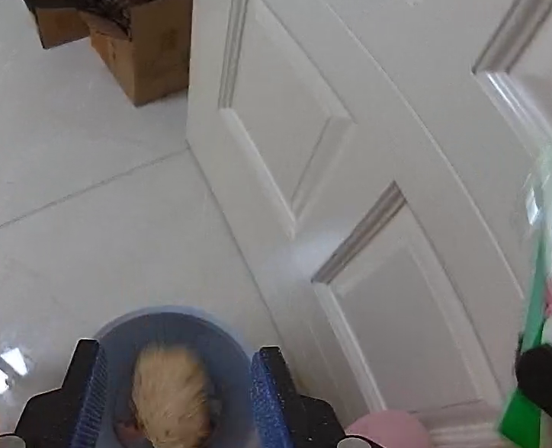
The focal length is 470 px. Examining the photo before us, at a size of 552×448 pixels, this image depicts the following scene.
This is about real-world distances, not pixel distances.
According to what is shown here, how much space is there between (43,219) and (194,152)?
1.151ft

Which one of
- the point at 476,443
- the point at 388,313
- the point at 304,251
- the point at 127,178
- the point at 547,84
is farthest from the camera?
the point at 127,178

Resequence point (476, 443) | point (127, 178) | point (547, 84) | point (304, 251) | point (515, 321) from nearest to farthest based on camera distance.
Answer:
point (547, 84)
point (515, 321)
point (476, 443)
point (304, 251)
point (127, 178)

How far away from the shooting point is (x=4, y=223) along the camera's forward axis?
92.0 centimetres

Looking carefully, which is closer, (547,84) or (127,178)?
(547,84)

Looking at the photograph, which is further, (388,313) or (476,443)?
(388,313)

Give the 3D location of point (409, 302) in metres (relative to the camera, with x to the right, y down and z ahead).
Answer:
(0.130, 0.074, 0.460)

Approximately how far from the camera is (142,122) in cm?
108.0

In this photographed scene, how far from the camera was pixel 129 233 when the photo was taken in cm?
96.1

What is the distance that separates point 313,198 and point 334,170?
77 mm

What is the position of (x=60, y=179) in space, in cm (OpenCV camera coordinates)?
(-45.8, -9.9, 98.5)

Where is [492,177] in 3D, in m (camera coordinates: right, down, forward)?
(0.144, -0.030, 0.302)

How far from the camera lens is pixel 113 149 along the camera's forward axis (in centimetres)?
103.7

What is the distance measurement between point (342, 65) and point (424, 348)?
27.0 centimetres

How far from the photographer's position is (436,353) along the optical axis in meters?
0.435

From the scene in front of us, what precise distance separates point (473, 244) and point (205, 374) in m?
0.473

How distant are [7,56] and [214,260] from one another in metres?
0.787

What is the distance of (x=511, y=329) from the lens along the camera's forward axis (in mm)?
326

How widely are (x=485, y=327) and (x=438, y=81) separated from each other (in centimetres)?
18.5

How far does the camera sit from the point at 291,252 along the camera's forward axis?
71.4 centimetres

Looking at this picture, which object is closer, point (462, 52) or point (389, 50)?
point (462, 52)

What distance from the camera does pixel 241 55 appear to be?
0.624 m

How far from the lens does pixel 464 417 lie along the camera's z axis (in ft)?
1.348
